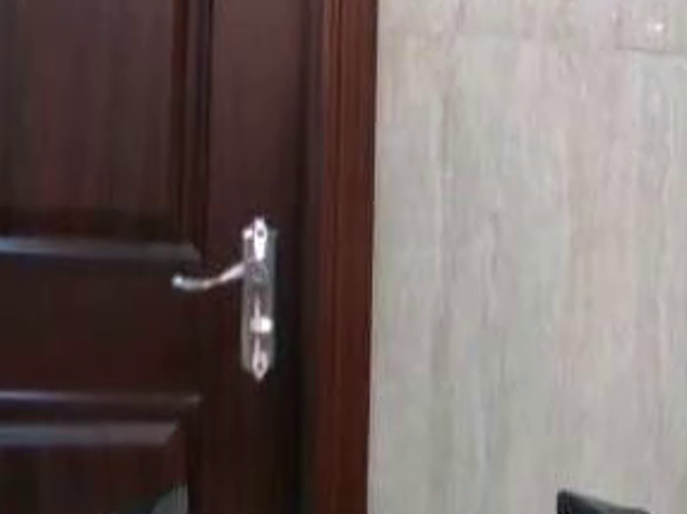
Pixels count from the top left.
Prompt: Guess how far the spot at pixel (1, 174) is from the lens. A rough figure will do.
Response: 37 inches

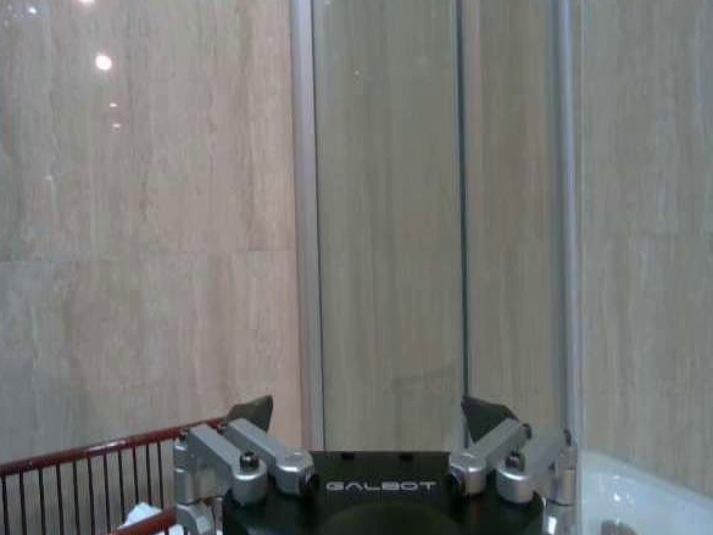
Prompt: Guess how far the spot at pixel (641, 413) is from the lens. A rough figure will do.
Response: 40 inches

